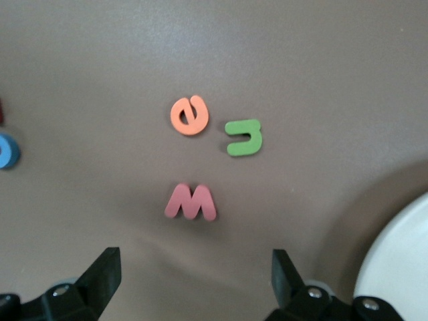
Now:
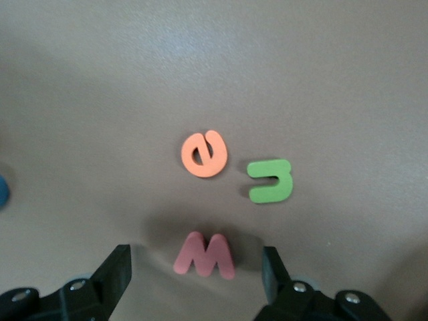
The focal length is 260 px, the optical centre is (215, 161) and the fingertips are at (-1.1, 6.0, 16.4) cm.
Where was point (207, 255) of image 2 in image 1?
[193, 201]
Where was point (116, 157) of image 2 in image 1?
[114, 121]
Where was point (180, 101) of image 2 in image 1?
[168, 72]
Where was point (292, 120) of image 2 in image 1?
[262, 88]
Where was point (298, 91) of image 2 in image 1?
[266, 64]
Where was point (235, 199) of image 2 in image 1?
[215, 153]
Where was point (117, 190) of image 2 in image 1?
[115, 150]
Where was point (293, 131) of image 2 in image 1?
[263, 96]
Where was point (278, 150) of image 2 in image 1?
[250, 112]
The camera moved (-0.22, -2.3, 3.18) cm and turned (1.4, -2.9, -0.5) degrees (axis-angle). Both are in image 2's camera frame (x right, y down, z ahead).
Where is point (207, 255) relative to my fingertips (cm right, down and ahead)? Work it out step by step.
In image 1: (193, 201)
Lens distortion: small
Corrected for the turn = (193, 201) rotated by (-1.4, 2.9, 0.5) degrees = (206, 207)
Disparity in y = 207 - 255 = -48 px
Pixels from centre = 207 - 161 = 46 px
Depth = (focal length * move down - pixels from centre * move ahead) / disparity = (260 * (-2.3) - 46 * 3.18) / (-48) = (-598 - 146.28) / (-48) = -744.28 / (-48) = 15.5 cm
Right of the camera = (x - centre x) * depth / focal length = (207 - 215) * 15.5 / 260 = -0.5 cm
Down from the camera = (y - centre y) * depth / focal length = (255 - 161) * 15.5 / 260 = 5.6 cm
Offset = (right, down, depth) - fingertips = (-0.5, 5.6, 15.5) - (-1.1, 6.0, 16.4) = (0.6, -0.4, -0.9) cm
Would the fingertips close on that exact spot? yes
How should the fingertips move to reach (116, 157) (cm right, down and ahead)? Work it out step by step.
In image 1: (114, 121)
Lens distortion: small
Corrected for the turn = (114, 121) rotated by (-1.4, 2.9, 0.5) degrees = (129, 127)
Disparity in y = 127 - 157 = -30 px
Pixels from centre = 127 - 161 = -34 px
Depth = (focal length * move down - pixels from centre * move ahead) / disparity = (260 * (-2.3) - (-34) * 3.18) / (-30) = (-598 - (-108.12)) / (-30) = -489.88 / (-30) = 16.3 cm
Right of the camera = (x - centre x) * depth / focal length = (116 - 215) * 16.3 / 260 = -6.2 cm
Down from the camera = (y - centre y) * depth / focal length = (157 - 161) * 16.3 / 260 = -0.3 cm
Offset = (right, down, depth) - fingertips = (-6.2, -0.3, 16.3) - (-1.1, 6.0, 16.4) = (-5.1, -6.3, -0.1) cm
Would the fingertips close on that exact spot? no
